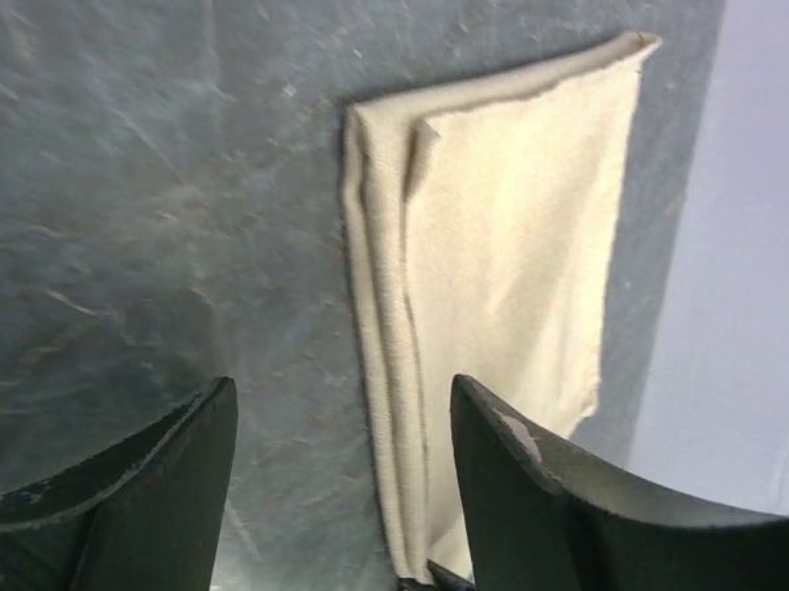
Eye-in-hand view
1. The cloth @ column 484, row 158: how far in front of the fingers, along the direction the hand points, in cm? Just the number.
10.1
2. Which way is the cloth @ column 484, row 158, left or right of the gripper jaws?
right
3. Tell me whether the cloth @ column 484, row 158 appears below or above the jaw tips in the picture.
above
